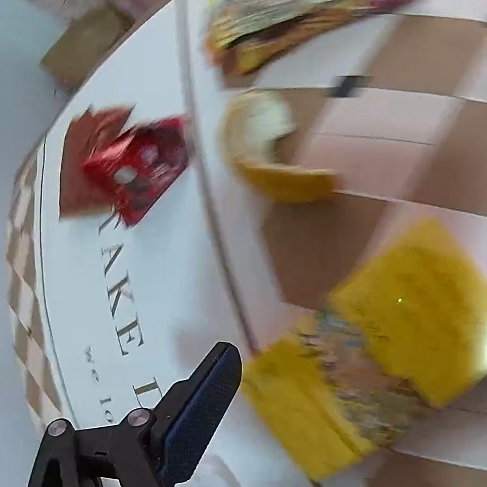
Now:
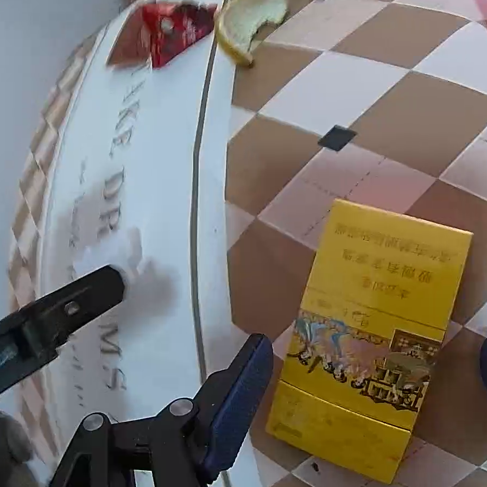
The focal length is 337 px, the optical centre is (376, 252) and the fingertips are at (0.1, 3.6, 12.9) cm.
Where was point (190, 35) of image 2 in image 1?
[164, 177]
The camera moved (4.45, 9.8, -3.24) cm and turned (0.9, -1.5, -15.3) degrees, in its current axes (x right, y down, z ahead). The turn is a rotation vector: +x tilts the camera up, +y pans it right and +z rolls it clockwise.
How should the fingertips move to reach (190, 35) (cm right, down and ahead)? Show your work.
Match in image 1: (164, 177)
Lens distortion: too large to triangulate
Depth by eye ≈ 18.8 cm
Right of the camera ≈ -14.2 cm
Down from the camera ≈ -16.6 cm
From the fingertips = (right, down, depth) - fingertips = (-14.2, -16.6, 18.8) - (0.1, 3.6, 12.9) = (-14.3, -20.2, 5.9) cm
If I closed now, would that point be between the fingertips? no
